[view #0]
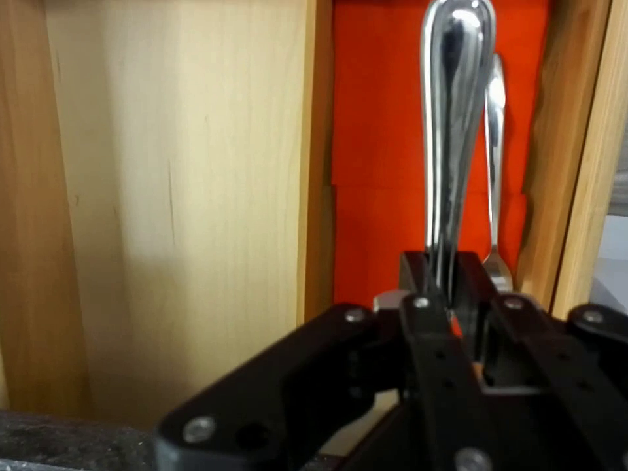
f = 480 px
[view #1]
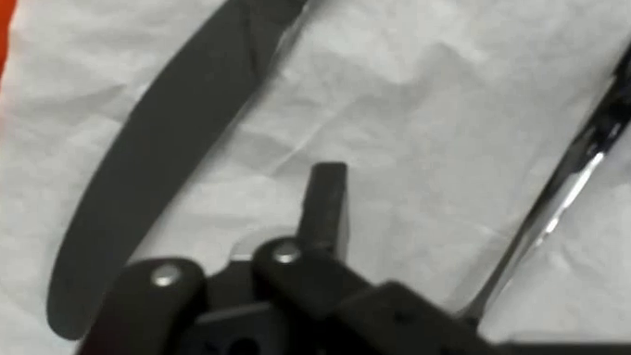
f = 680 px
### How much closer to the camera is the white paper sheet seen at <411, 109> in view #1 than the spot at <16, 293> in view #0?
19 cm

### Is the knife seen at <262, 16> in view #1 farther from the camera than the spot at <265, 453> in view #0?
yes

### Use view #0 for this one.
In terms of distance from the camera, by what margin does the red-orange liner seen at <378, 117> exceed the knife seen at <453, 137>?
16 cm

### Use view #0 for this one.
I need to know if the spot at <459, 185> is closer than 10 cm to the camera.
no

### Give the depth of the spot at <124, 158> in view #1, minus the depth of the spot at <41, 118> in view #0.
-18 cm

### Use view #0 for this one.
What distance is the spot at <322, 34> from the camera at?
28 cm

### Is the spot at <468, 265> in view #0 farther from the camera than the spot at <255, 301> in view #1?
yes

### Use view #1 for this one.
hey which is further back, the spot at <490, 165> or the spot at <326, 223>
the spot at <490, 165>

